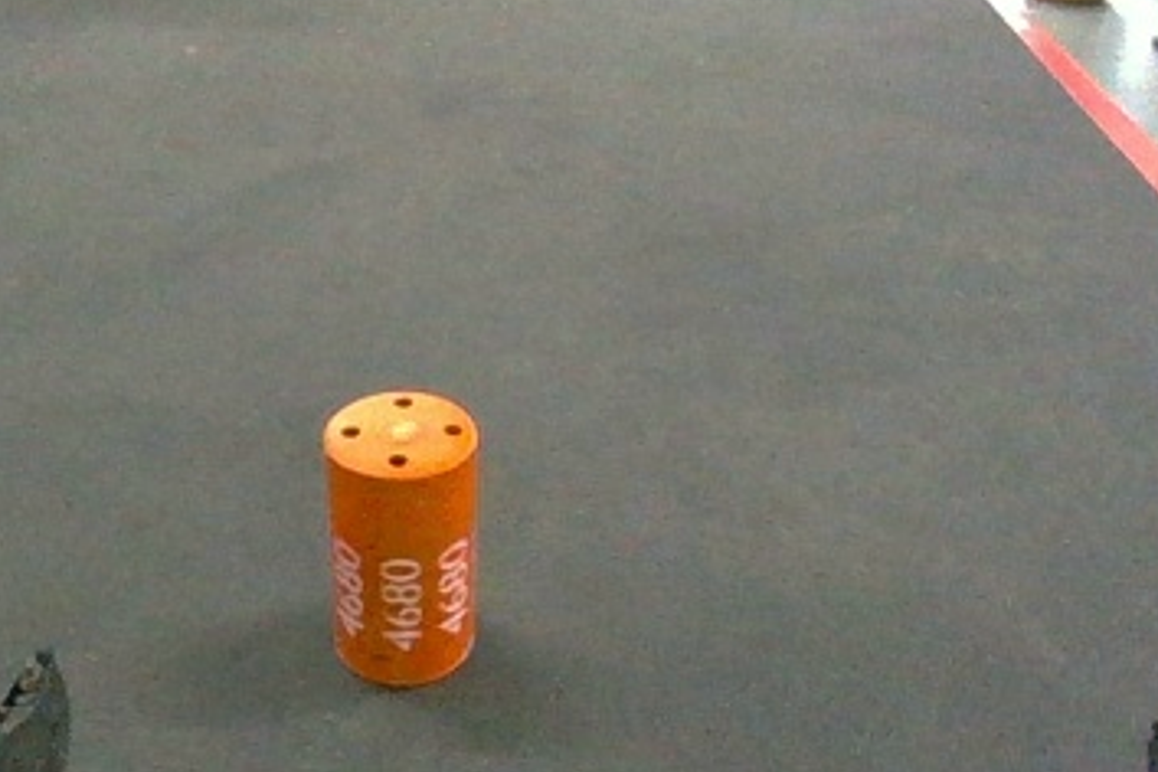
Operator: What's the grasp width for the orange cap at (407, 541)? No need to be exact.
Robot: I'd put it at 4 centimeters.
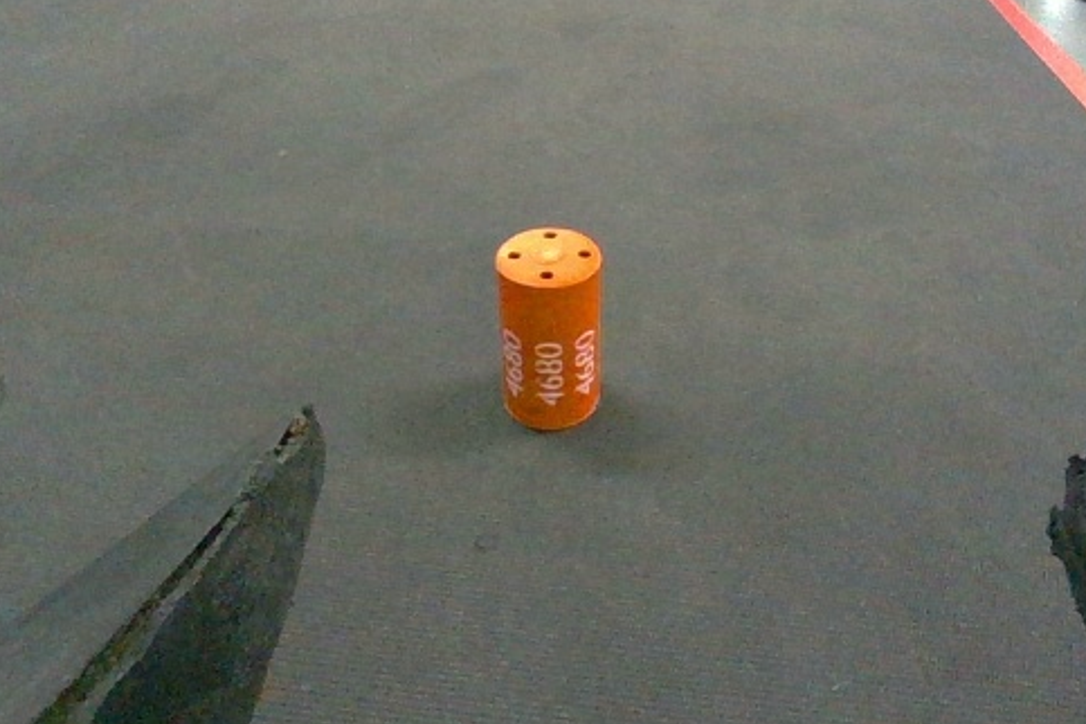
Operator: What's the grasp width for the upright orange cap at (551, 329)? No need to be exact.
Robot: I'd put it at 4 centimeters.
